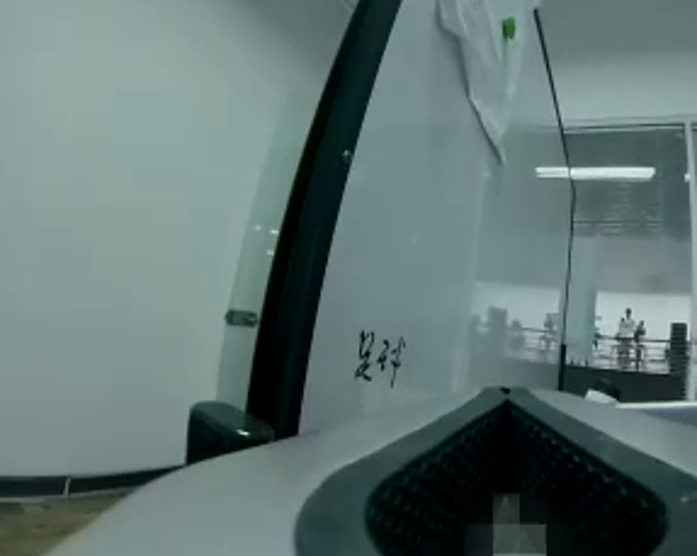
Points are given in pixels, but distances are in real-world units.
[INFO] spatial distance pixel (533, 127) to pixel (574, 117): 68.2 in.
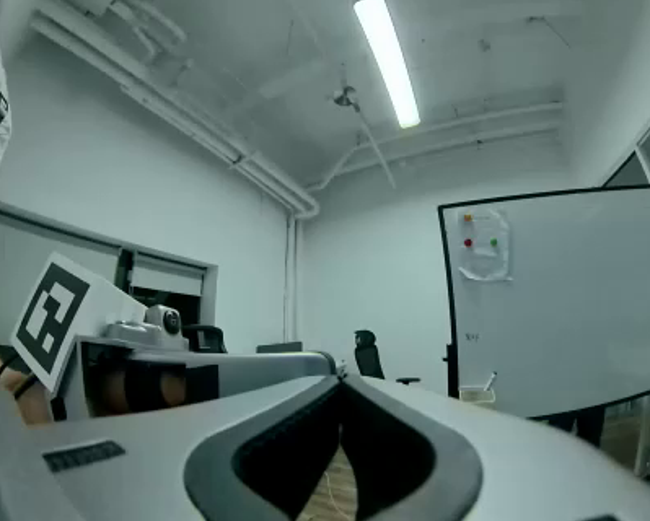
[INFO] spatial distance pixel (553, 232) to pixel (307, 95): 103.8 in.
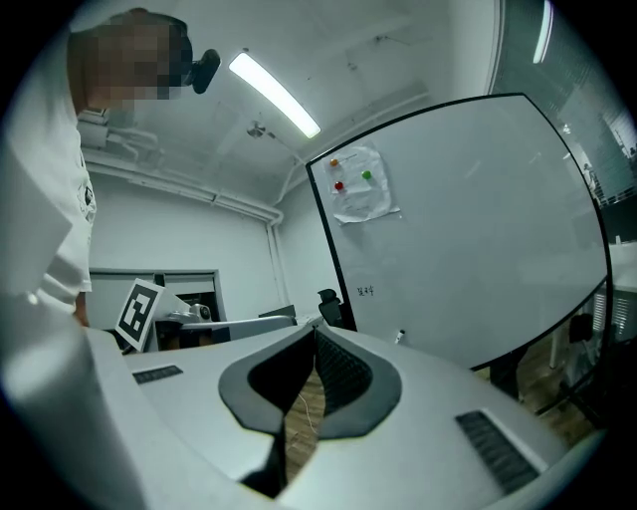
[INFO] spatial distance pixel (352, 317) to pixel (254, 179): 127.0 in.
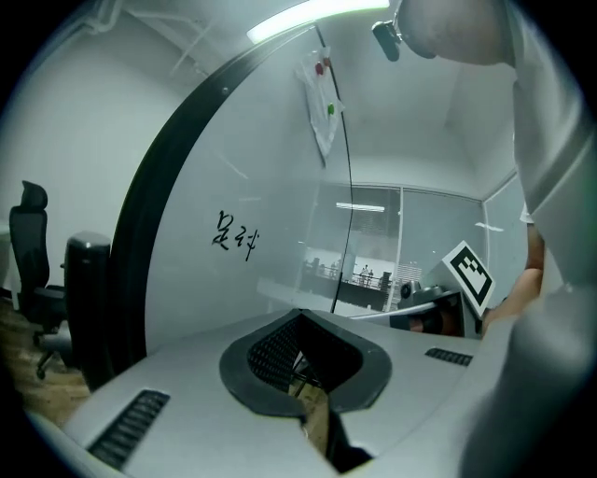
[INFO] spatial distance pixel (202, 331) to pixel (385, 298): 73.6 in.
